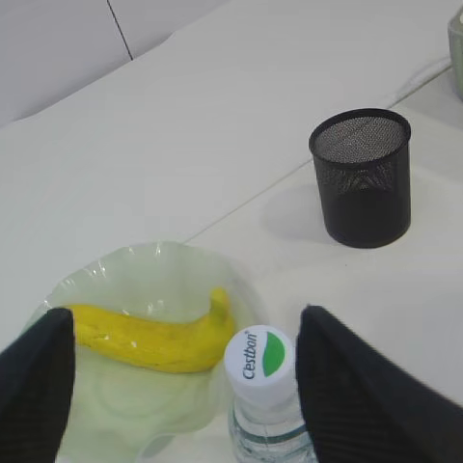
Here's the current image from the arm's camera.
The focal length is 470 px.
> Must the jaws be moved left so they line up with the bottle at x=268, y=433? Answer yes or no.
no
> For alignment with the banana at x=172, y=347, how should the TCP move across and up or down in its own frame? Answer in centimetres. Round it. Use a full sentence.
Aligning the claw with the banana at x=172, y=347 in gripper coordinates takes 1 centimetre to the left and 17 centimetres down.
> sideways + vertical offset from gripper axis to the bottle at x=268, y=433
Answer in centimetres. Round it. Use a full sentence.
The sideways and vertical offset from the gripper's axis to the bottle at x=268, y=433 is 4 centimetres to the right and 10 centimetres down.
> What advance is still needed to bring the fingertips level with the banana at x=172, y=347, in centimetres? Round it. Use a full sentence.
To be level with the banana at x=172, y=347, the gripper must still advance 23 centimetres.
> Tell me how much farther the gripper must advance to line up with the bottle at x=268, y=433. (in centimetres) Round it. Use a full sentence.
In the pointing direction, the distance still to close between the jaws and the bottle at x=268, y=433 is 6 centimetres.
